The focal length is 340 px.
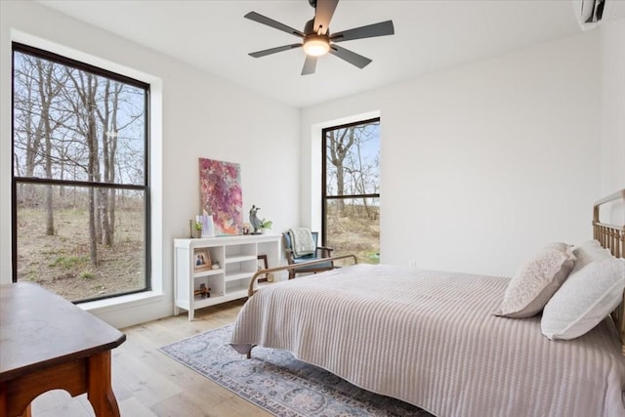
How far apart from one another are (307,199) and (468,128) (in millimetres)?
2445

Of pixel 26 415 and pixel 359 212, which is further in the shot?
pixel 359 212

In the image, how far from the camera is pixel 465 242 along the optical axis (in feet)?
12.3

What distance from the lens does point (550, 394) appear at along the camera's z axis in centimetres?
131

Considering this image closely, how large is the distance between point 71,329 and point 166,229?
2.77 meters

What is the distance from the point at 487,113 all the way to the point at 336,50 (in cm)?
191

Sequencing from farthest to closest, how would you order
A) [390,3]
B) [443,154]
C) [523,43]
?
1. [443,154]
2. [523,43]
3. [390,3]

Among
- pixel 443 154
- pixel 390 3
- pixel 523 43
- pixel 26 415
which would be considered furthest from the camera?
pixel 443 154

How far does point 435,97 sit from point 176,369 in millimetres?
3729

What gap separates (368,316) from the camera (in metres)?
1.87

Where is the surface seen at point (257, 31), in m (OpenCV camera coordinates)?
(-0.50, -1.59, 3.06)

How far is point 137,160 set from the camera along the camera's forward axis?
3.58 m

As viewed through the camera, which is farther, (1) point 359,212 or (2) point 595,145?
(1) point 359,212

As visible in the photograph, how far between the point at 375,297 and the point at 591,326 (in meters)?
1.00

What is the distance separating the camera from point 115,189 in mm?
3375

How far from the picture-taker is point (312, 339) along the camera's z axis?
2068 millimetres

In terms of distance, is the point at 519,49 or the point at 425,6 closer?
the point at 425,6

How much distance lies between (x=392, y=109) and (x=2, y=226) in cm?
401

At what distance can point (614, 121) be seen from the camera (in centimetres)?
243

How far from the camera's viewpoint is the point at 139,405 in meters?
1.93

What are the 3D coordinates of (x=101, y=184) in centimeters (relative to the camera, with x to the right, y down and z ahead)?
(-202, -23, 326)

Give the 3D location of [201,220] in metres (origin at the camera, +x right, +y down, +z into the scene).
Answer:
(-1.24, 0.13, 3.80)

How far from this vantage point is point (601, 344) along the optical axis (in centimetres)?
133
